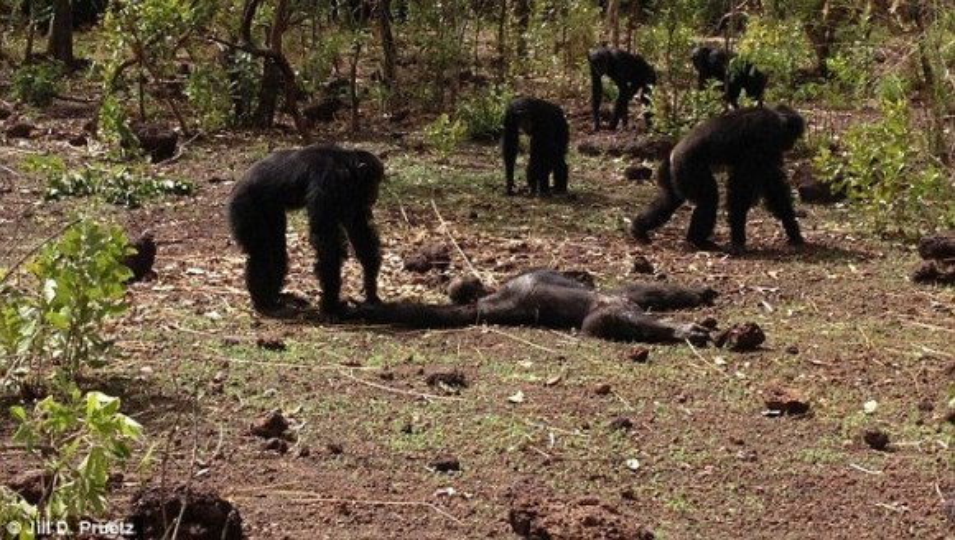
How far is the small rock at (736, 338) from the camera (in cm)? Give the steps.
Edges: (713, 343), (764, 333)
Physical size ≈ 32.0 cm
Size in the image = √((764 - 713)² + (343 - 333)²) = 52 px
Focal length ≈ 1340 px
Depth = focal length × physical size / size in the image = 1340 × 32.0 / 52 = 824.6 cm
